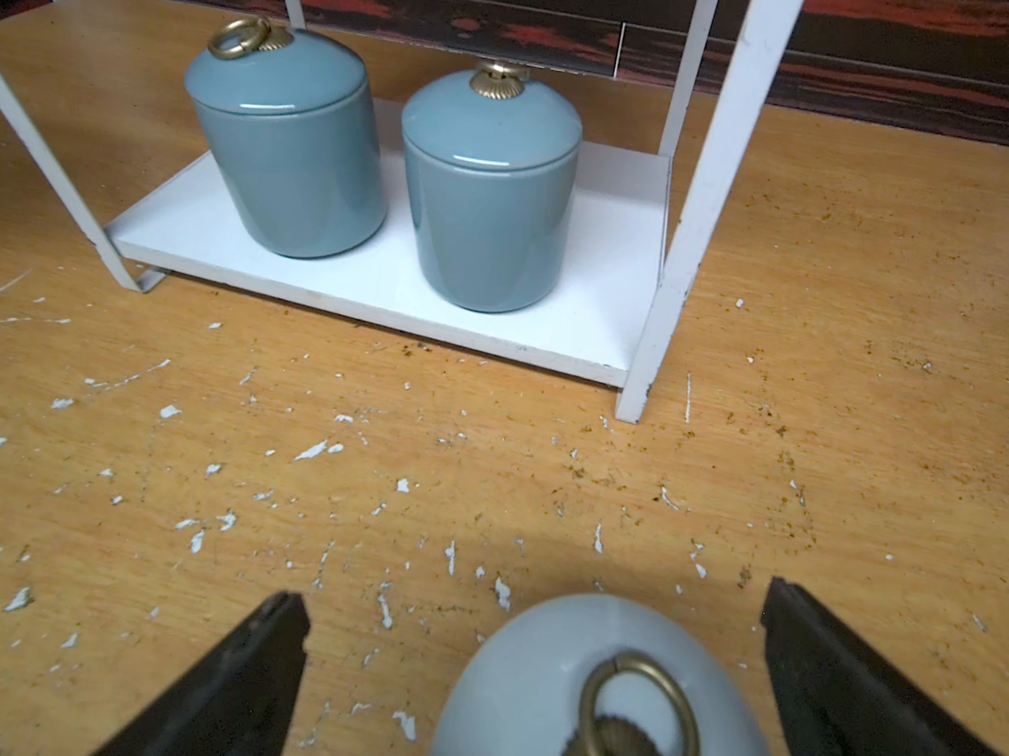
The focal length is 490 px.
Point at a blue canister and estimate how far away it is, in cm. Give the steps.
Position in the image: (276, 85)
Edge pixels: (218, 164), (371, 102)
Apparent size = √((371 − 218)² + (164 − 102)²) = 165 px
Physical size ≈ 7.4 cm
Distance from the camera = focal length × physical size ÷ apparent size = 490 × 7.4 ÷ 165 = 22.0 cm
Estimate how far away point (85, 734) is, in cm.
15.9
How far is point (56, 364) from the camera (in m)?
0.248
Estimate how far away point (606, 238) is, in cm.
28.8
